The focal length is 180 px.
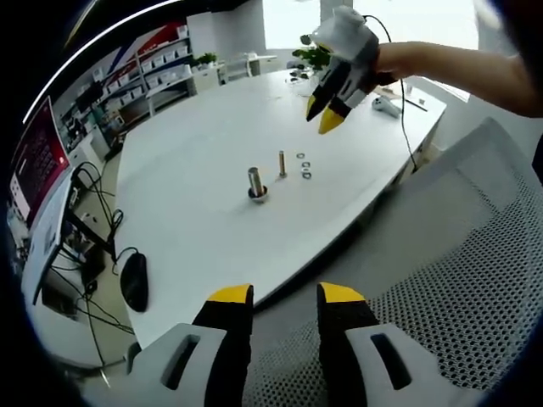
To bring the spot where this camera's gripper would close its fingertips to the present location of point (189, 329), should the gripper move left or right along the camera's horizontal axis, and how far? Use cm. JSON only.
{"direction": "left", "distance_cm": 3.6}

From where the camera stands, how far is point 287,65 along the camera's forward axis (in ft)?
9.893

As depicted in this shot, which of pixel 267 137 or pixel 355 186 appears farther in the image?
pixel 267 137

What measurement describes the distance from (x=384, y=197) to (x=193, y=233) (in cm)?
38.5

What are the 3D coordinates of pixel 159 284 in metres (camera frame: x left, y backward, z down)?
(0.209, -0.238, 0.135)

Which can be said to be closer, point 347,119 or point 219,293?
point 219,293

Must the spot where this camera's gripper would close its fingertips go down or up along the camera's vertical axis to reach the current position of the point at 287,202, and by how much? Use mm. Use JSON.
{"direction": "up", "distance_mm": 58}

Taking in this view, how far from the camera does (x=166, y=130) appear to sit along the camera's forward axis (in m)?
0.607

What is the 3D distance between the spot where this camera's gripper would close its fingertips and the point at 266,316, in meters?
0.124

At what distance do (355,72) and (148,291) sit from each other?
47.7 cm

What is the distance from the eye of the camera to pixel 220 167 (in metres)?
0.406

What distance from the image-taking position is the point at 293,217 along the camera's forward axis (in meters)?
0.304

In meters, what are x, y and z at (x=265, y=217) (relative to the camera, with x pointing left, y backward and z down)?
(0.025, -0.308, 0.019)

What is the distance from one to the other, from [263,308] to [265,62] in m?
3.693

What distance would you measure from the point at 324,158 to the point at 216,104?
623mm

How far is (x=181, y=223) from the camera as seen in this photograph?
1.032ft

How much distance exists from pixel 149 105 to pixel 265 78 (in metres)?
2.527

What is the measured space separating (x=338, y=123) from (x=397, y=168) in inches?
9.47

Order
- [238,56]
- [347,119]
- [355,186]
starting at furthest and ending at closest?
1. [238,56]
2. [347,119]
3. [355,186]

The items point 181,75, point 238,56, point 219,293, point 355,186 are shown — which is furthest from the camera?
point 238,56

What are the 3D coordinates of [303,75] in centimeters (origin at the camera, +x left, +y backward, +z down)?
(-12.0, -76.2, -69.8)

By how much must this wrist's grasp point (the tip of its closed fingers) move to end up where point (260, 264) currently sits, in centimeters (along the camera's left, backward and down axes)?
(2.8, -13.3, 3.7)

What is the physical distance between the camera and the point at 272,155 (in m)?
0.414

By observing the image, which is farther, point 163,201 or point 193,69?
point 193,69

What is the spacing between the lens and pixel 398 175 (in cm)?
37.7

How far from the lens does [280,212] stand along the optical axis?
0.313m

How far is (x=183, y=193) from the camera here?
36.3 centimetres
